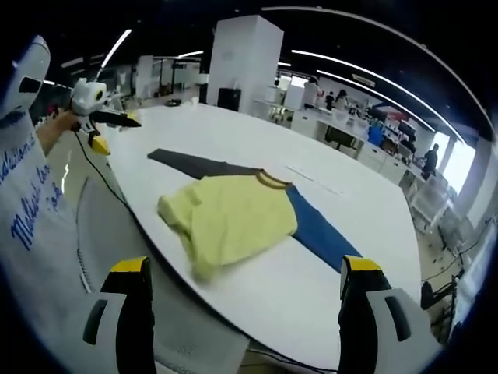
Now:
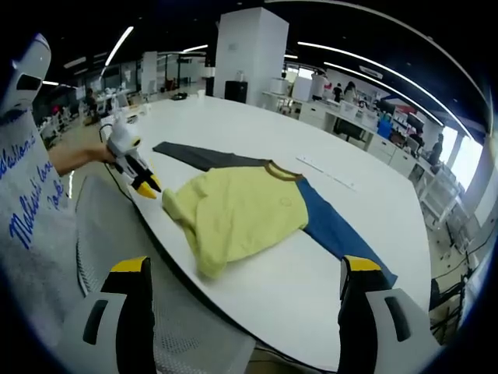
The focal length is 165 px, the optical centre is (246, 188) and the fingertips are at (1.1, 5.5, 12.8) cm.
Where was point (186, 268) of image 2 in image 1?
[181, 271]
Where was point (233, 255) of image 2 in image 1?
[227, 258]
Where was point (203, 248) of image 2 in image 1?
[199, 252]
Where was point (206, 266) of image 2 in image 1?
[202, 269]
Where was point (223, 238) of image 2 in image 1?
[217, 243]
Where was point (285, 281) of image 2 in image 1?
[277, 284]
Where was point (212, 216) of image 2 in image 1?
[207, 222]
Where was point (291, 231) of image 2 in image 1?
[281, 236]
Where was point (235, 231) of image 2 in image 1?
[228, 237]
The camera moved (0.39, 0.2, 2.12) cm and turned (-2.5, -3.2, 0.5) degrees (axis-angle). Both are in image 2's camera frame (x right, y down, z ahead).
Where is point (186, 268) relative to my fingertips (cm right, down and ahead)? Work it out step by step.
In image 1: (181, 271)
Lens distortion: too large to triangulate
Depth by eye: about 27.2 cm
Right of the camera: about -11.3 cm
Down from the camera: about 15.3 cm
Offset = (right, down, depth) - fingertips = (-11.3, 15.3, 27.2) - (1.1, 5.5, 12.8) = (-12.4, 9.8, 14.4) cm
Is that point where the fingertips would close? no
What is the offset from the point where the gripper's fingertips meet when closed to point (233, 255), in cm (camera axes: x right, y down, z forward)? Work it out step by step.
In image 1: (227, 258)
Lens distortion: small
Corrected for the turn = (227, 258) rotated by (2.5, 3.2, -0.5) degrees = (237, 249)
Disparity in y = 249 - 255 = -6 px, too small to triangulate
Depth by eye: about 26.8 cm
Right of the camera: about -2.3 cm
Down from the camera: about 11.6 cm
Offset = (right, down, depth) - fingertips = (-2.3, 11.6, 26.8) - (1.1, 5.5, 12.8) = (-3.4, 6.1, 14.0) cm
Is that point where the fingertips would close? no
